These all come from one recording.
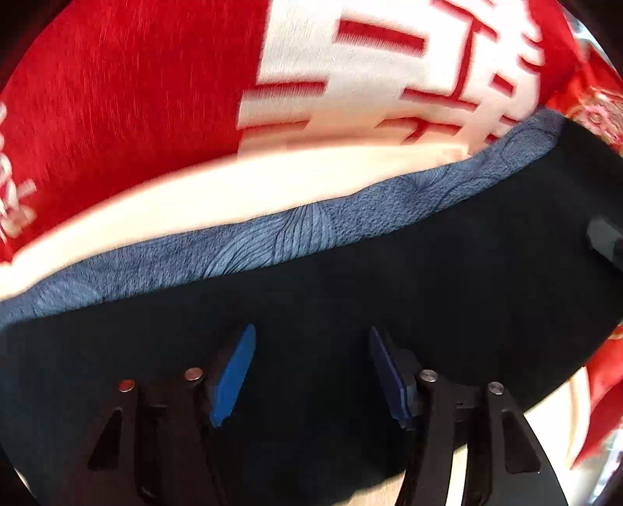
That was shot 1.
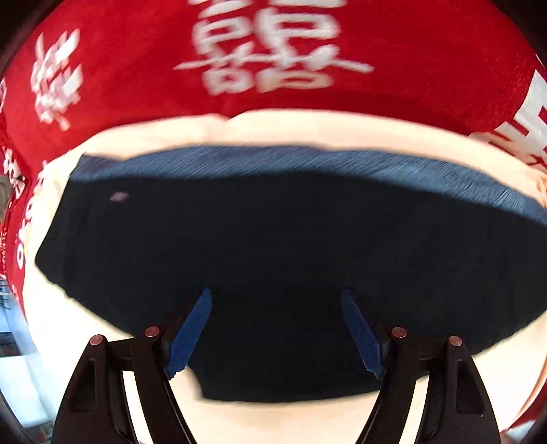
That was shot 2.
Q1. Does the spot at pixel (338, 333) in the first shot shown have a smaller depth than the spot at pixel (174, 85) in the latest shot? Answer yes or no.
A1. Yes

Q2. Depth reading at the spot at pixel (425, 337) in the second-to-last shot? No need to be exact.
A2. Approx. 98 mm

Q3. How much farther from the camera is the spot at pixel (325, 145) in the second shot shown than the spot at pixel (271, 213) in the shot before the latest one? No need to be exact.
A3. 30 mm

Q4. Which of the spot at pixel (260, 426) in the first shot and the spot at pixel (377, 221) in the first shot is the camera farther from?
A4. The spot at pixel (377, 221) in the first shot

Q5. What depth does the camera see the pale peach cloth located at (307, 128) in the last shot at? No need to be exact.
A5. Approx. 158 mm

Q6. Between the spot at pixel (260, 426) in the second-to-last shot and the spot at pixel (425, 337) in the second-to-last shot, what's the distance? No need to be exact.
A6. Approx. 81 mm

